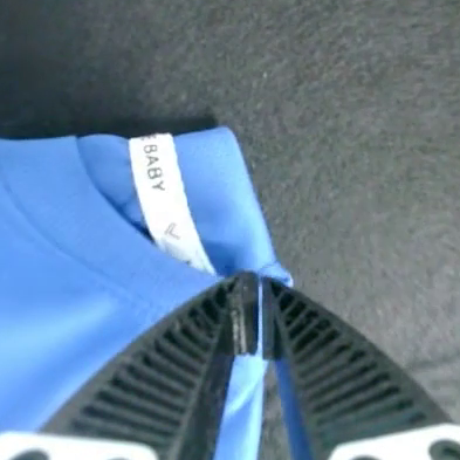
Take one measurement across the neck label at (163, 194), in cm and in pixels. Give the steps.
Actual size ≈ 3.9 cm
Endpoints: (144, 135), (185, 261)
Size in the image = √((185 - 144)² + (261 - 135)²) = 133 px
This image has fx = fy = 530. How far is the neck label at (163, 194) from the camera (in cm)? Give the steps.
Depth = focal length × actual size / size in the image = 530 × 3.9 / 133 = 15.5 cm
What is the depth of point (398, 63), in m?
0.158
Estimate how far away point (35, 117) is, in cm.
15.9
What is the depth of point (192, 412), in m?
0.090
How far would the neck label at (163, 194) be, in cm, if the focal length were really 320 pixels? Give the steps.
Depth = focal length × actual size / size in the image = 320 × 3.9 / 133 = 9.4 cm
